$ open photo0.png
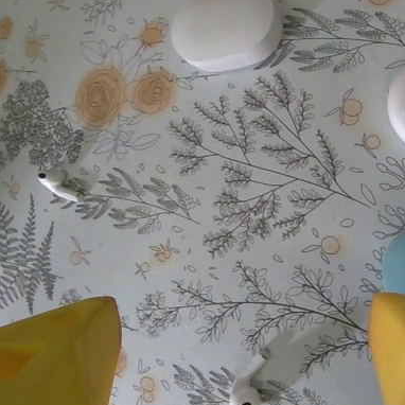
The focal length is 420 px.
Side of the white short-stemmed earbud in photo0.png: left.
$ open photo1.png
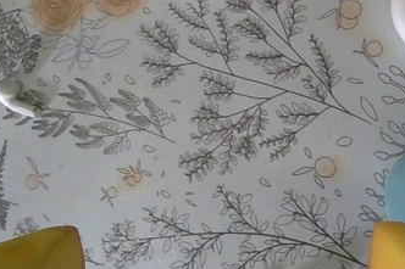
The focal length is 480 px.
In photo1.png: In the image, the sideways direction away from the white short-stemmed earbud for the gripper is right.
